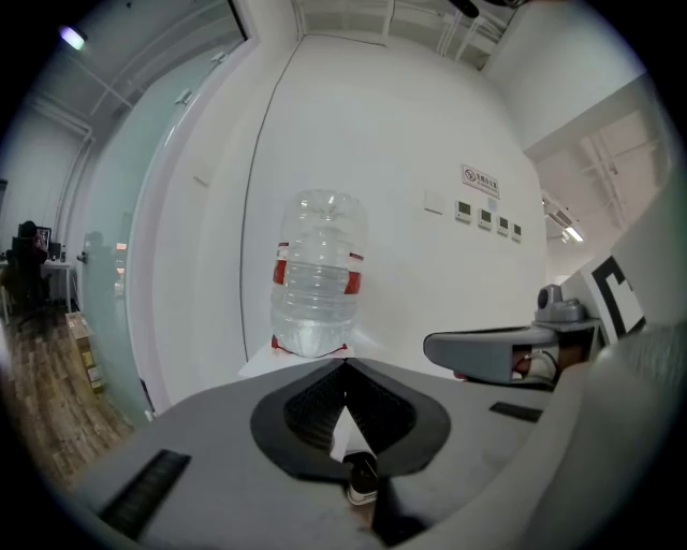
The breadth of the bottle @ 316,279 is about 22 cm.
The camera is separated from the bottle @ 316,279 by 37 cm.
